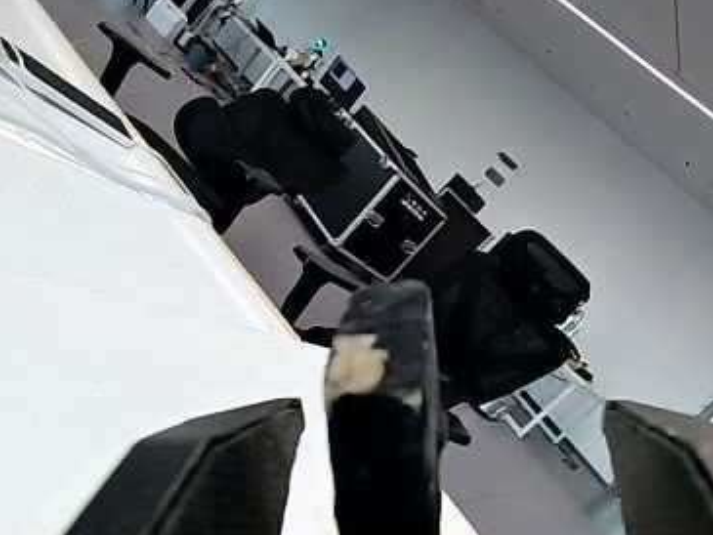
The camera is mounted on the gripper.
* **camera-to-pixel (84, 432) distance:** 365 mm.
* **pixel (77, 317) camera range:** 459 mm.
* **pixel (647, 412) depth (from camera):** 79 mm.
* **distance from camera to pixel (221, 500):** 72 mm.
